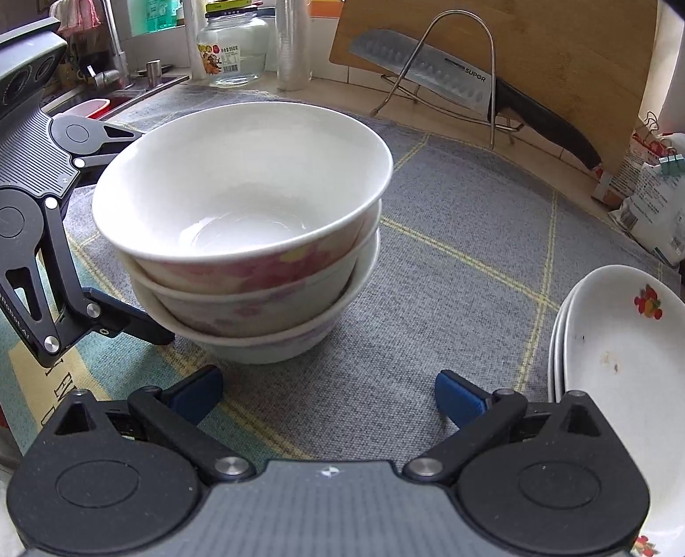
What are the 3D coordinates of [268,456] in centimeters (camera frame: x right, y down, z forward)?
(-3.2, 7.7, 12.6)

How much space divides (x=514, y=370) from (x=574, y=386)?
0.123ft

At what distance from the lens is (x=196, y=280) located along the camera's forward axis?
82 mm

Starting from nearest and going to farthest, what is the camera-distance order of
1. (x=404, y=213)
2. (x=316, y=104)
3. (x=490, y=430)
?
(x=490, y=430)
(x=404, y=213)
(x=316, y=104)

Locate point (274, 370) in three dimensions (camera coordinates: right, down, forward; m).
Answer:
(-0.033, 0.044, 0.152)

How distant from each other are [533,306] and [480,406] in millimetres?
119

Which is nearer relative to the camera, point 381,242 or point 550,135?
point 381,242

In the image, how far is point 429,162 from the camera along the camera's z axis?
290 mm

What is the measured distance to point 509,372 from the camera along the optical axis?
0.157m

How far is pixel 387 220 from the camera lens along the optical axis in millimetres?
230

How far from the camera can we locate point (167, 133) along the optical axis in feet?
0.419

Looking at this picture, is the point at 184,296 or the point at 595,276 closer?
the point at 184,296

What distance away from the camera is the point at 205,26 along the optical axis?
38.2 centimetres

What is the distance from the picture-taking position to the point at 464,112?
0.356 meters

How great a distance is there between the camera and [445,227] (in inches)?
9.02

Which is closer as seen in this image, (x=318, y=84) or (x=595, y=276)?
(x=595, y=276)

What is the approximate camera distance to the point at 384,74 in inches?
13.10

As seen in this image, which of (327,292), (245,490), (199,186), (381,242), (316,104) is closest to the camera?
(245,490)

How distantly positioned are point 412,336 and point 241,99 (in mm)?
383

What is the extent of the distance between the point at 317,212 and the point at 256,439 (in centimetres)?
10.8

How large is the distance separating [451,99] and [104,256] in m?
0.357

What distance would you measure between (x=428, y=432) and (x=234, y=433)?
89 millimetres

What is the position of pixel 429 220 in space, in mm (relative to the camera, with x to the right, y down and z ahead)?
(64, -43, 234)
